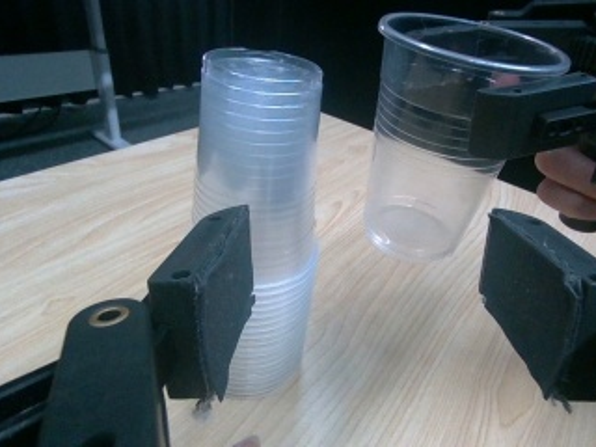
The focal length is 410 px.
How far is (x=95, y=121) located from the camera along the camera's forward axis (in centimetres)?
201.1

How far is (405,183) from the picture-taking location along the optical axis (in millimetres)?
163

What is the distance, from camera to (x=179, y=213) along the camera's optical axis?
40.0cm

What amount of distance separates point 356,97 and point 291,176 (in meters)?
1.002

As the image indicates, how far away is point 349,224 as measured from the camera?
1.356ft

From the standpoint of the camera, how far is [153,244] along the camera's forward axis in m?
0.357

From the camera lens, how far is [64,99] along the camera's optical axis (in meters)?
2.056

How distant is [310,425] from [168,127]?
2035 mm

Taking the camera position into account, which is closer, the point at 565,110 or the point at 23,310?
the point at 565,110

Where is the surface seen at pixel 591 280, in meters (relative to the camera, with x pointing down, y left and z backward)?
(0.010, -0.051, -0.066)

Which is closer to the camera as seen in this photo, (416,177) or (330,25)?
(416,177)

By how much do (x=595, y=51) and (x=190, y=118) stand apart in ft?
7.178

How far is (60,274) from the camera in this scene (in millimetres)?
316

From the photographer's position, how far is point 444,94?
13.4 cm

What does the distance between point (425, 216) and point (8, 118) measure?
7.505 ft

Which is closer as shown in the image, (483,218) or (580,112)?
(580,112)

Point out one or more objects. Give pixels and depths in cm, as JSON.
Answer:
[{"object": "single cup", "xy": [440, 140], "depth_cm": 14.3}]

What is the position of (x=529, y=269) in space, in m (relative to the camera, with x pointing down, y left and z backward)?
(0.009, -0.047, -0.079)
